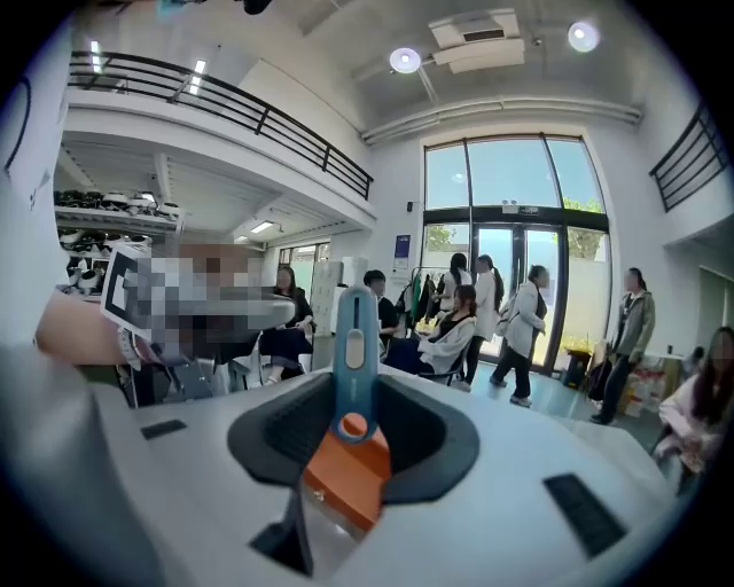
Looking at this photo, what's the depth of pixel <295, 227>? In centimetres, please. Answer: Roughly 450.5 centimetres.
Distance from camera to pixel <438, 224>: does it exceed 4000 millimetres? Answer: no
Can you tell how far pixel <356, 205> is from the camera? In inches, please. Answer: Depth: 120.7 inches.
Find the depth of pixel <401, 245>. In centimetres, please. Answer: It's about 316.3 centimetres away.
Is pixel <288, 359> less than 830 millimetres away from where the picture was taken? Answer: no
